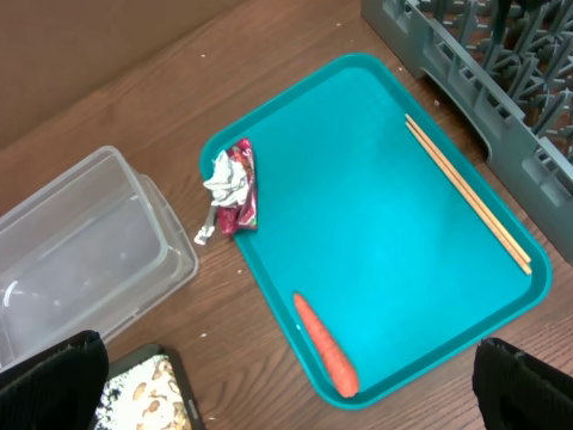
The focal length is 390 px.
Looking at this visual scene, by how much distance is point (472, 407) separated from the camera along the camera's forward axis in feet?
1.348

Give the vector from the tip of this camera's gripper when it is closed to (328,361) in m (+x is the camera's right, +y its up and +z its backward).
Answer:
(0.047, -0.130, -0.339)

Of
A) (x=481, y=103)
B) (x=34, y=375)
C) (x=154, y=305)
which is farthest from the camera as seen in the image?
(x=154, y=305)

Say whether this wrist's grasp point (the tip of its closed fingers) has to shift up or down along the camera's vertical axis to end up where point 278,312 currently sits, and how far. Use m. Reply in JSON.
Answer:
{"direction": "down", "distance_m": 0.085}

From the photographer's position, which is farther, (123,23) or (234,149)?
(123,23)

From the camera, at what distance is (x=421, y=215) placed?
1.582 ft

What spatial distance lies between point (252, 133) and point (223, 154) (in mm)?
73

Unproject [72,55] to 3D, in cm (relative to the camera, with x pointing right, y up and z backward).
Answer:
(-34.1, 25.4, -61.8)

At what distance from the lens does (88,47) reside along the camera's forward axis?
0.618m

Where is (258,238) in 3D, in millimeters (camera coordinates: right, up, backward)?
(-38, -31, -523)

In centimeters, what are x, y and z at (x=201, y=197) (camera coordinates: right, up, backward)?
(-12.4, 2.5, -56.5)

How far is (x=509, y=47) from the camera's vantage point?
52.3 centimetres

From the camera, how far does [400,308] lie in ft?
1.493

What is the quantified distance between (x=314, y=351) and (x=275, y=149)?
10.96 inches

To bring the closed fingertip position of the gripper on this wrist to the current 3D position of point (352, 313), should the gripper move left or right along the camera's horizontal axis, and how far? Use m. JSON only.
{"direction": "right", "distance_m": 0.079}

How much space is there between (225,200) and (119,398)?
28.7cm

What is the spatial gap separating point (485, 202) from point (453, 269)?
0.092m

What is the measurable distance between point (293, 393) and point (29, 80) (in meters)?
0.620

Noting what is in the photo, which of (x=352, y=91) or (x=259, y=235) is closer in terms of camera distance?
(x=259, y=235)

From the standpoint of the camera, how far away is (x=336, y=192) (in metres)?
0.518

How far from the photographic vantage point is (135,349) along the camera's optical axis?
0.515m

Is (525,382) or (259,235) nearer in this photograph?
(525,382)

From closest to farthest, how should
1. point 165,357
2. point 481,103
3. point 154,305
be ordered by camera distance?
point 481,103 < point 165,357 < point 154,305

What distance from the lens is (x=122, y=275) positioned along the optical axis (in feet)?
1.800

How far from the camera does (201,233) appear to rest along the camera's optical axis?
542 millimetres

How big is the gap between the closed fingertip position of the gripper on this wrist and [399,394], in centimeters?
39.5
